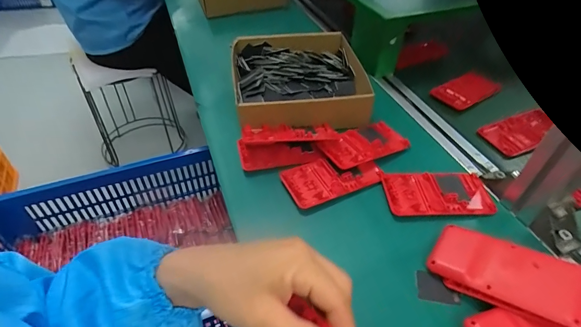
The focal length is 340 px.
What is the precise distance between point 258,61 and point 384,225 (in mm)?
346

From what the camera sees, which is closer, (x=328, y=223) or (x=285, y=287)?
(x=285, y=287)

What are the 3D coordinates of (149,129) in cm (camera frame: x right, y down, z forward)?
(-69.6, -16.9, 169.5)

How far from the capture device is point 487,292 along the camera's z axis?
304mm

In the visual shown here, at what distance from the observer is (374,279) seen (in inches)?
13.48

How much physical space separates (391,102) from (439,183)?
24.3 centimetres

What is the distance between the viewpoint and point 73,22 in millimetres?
1071

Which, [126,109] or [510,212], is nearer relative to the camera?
[510,212]

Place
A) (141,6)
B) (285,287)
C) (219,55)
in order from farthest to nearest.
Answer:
(141,6), (219,55), (285,287)

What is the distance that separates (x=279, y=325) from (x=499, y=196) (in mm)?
331

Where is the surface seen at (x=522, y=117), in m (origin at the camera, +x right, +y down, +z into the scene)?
(0.353, -0.070, 0.521)

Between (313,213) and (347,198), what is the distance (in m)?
0.044

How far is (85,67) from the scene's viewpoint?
1.206m

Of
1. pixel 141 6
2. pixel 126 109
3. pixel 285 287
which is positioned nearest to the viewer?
pixel 285 287

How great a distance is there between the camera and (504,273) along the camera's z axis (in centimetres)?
30.9

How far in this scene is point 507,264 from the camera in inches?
12.37

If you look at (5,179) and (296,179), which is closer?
(296,179)

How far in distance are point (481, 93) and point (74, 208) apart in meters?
1.002

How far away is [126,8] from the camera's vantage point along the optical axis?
1.018 meters

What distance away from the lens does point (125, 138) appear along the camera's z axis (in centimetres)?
169.4

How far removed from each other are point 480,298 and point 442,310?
3.4 centimetres

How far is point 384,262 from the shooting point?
35.1 cm

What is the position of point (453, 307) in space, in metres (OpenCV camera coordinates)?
(0.150, 0.132, 0.314)
